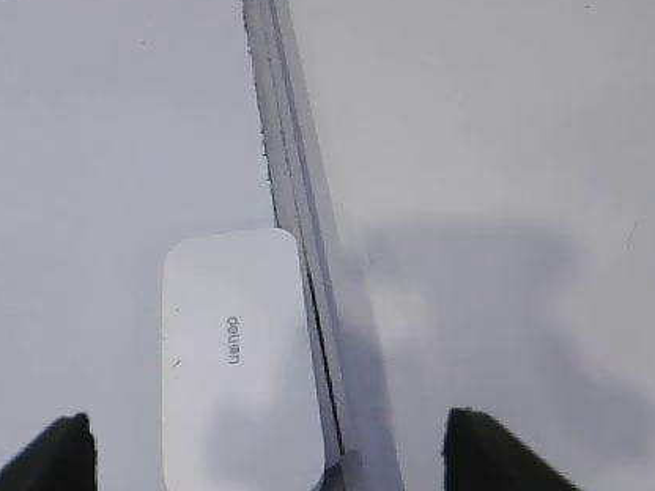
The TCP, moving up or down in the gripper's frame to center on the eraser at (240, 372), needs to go 7 cm down.
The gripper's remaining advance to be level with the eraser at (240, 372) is 15 cm.
